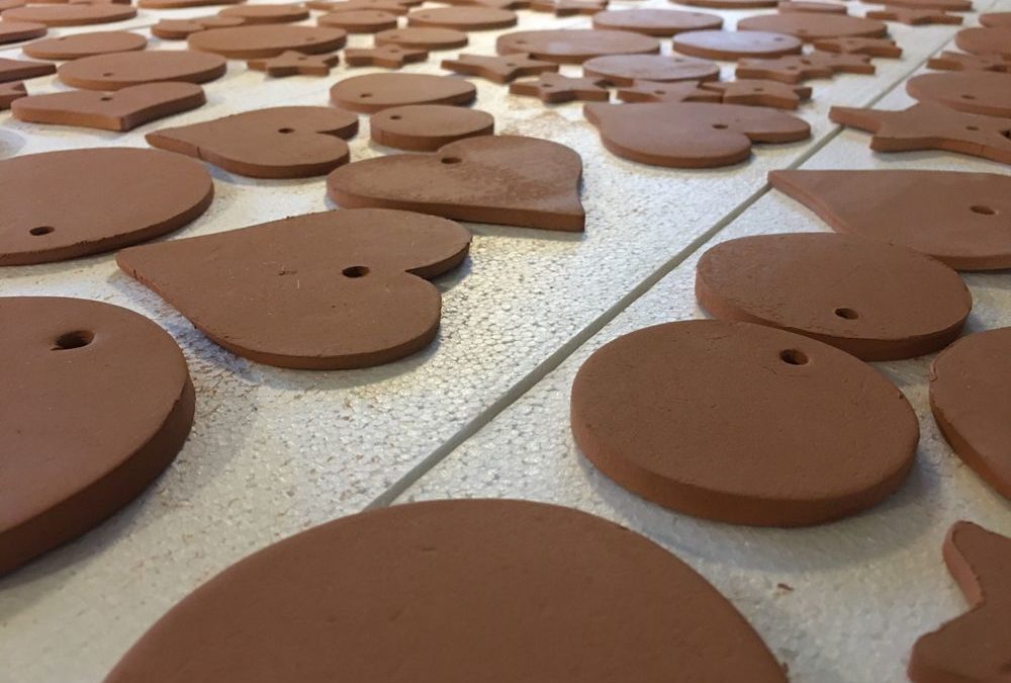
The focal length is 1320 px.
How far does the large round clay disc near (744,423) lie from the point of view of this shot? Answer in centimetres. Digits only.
24.8
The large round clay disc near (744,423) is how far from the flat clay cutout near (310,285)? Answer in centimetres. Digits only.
10.5
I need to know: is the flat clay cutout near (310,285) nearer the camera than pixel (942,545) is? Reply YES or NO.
NO
